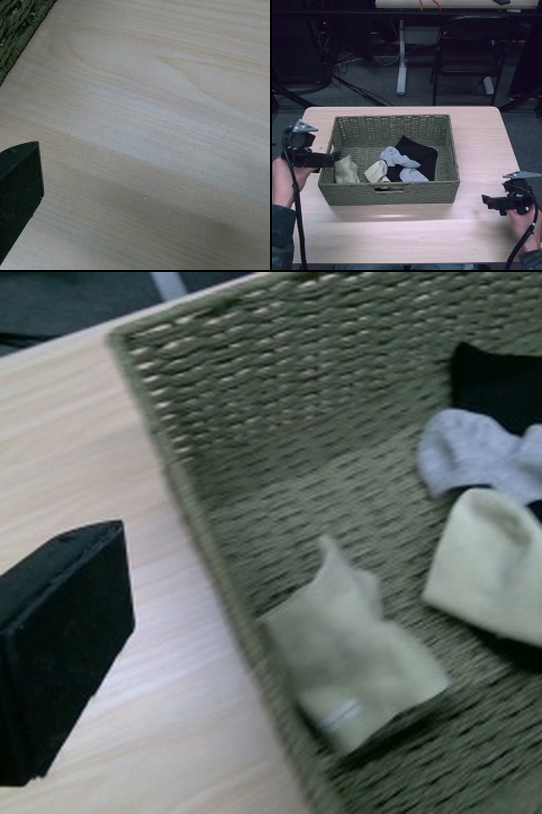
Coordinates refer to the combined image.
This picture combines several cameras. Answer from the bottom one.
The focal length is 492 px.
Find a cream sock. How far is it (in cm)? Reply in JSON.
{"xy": [351, 655], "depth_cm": 23.8}
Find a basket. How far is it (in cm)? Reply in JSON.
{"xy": [290, 408], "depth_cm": 33.1}
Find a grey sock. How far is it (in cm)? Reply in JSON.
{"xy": [516, 460], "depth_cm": 29.7}
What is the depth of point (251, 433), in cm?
33.3
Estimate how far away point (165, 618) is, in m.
0.293
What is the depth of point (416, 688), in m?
0.229
